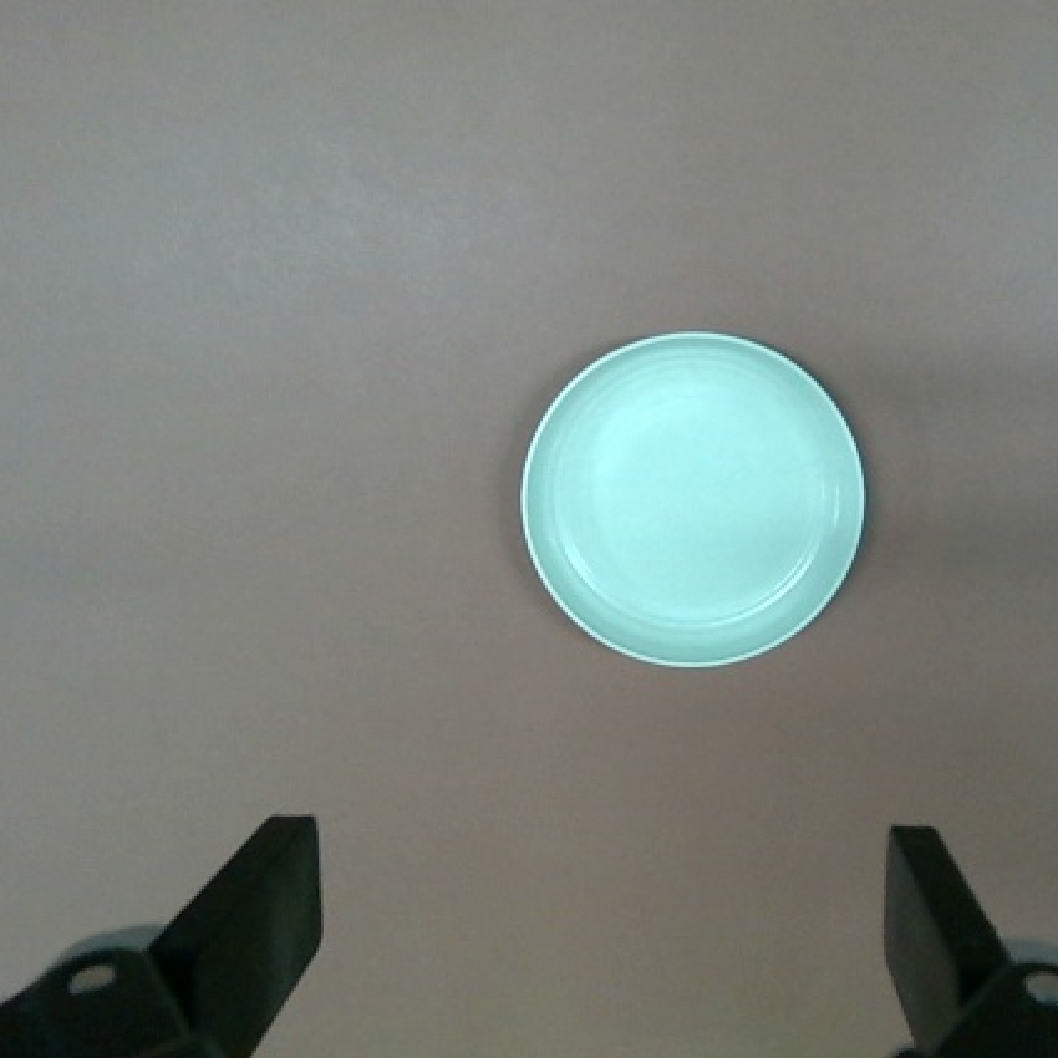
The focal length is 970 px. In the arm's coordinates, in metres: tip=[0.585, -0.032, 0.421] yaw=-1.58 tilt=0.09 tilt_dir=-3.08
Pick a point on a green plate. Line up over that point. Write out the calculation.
Green plate: pixel (693, 466)
Where the gripper would land: (643, 487)
Gap right in the image ≈ 0.030 m
Gap up in the image ≈ 0.012 m
Image right, in the arm's axes = (cos(yaw), sin(yaw)) = (cos(-1.58), sin(-1.58)) = (-0.009, -1.000)
Image up, in the arm's axes = (-sin(yaw), cos(yaw)) = (1.000, -0.009)
Move = gap right × image right + gap up × image up = 0.030 × (-0.009, -1.000) + 0.012 × (1.000, -0.009) = (0.012, -0.030) m
Goal = tip + move = (0.585, -0.032) + (0.012, -0.030) = (0.597, -0.062) m
Distance to move = √(0.012² + (-0.030)²) = 0.032 m
Lined up before the move (within 0.02 m)? 0.032 ≥ 0.02, so no
